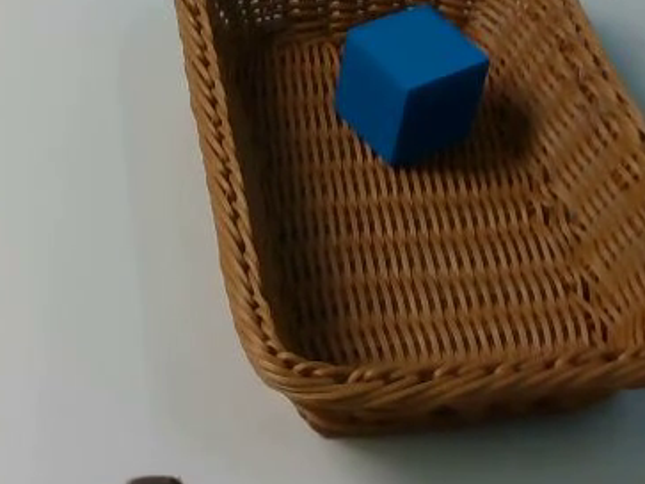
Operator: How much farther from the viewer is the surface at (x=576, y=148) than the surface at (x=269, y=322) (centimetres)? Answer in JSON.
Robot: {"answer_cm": 12.1}
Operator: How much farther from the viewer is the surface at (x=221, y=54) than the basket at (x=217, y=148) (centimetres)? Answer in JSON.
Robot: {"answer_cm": 9.3}
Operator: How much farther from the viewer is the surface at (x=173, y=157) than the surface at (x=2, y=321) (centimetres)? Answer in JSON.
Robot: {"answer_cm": 7.8}
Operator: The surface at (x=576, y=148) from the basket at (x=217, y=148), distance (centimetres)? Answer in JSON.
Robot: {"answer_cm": 17.5}
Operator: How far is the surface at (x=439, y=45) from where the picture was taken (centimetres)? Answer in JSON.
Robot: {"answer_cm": 53.2}
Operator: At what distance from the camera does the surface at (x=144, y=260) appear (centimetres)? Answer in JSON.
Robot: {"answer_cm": 50.5}
